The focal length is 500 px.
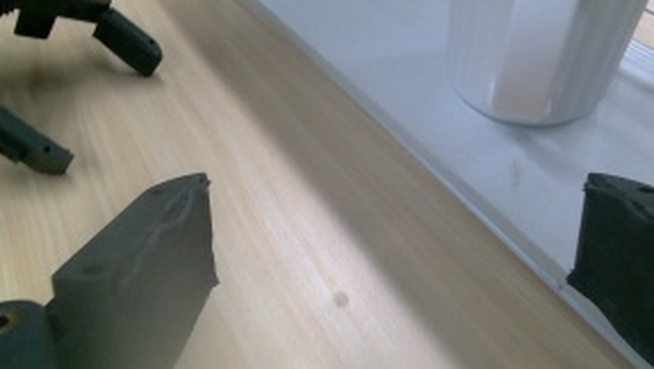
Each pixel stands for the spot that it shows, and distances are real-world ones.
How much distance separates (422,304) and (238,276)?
0.253ft

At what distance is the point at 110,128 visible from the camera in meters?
0.282

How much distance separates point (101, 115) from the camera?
11.44 inches

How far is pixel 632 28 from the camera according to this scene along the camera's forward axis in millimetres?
199

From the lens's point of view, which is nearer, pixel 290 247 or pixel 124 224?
pixel 124 224

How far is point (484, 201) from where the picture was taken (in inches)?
8.27

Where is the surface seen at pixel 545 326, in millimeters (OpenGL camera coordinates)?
(82, -54, -183)

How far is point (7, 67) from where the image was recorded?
33.2cm

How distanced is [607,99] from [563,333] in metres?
0.130

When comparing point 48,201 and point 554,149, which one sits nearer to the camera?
point 554,149

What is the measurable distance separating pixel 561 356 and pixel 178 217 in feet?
0.501

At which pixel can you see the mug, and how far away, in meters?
(557, 1), 0.169 meters

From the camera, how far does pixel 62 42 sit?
348 mm

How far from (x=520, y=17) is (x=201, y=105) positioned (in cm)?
18.3

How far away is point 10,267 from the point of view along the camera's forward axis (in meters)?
0.224

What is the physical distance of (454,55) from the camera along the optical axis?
0.242 meters

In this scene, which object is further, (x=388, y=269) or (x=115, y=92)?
(x=115, y=92)

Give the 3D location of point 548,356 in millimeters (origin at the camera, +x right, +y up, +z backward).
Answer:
(80, -62, -176)
